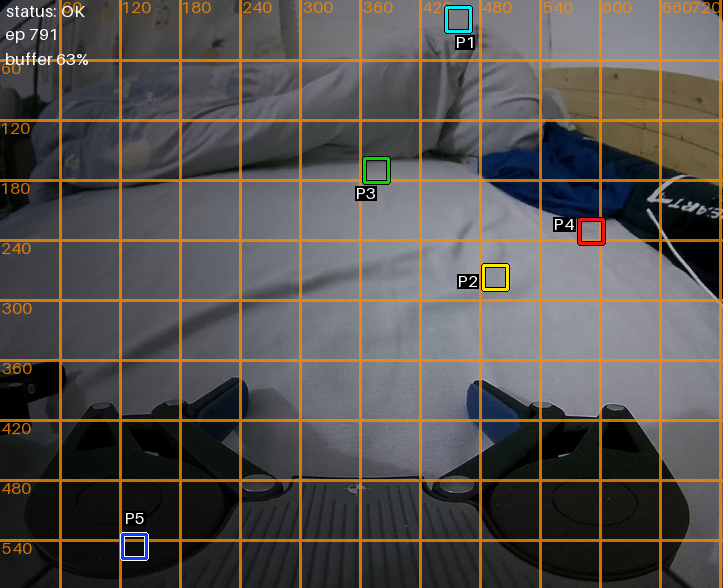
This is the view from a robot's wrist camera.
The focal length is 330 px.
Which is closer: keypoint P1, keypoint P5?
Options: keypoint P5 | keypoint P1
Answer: keypoint P5
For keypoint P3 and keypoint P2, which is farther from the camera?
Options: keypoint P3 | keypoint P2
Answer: keypoint P3
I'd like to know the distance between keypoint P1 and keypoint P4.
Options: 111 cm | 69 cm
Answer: 111 cm
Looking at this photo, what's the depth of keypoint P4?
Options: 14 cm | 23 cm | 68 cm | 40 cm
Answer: 40 cm
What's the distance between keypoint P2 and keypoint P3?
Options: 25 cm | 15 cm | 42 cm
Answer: 42 cm
